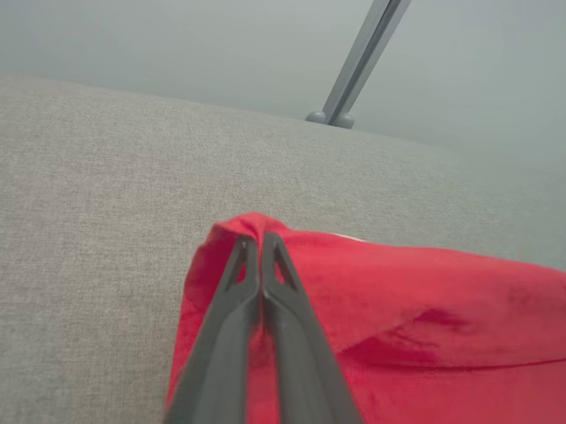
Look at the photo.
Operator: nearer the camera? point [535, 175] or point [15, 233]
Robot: point [15, 233]
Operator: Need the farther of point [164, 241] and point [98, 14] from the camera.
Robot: point [98, 14]
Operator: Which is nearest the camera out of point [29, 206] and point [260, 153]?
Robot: point [29, 206]
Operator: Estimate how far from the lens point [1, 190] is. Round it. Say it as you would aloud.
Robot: seven inches
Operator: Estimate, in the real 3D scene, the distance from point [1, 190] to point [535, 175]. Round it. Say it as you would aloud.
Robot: twenty-five inches
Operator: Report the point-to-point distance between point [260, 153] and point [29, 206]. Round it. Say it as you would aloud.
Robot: seven inches
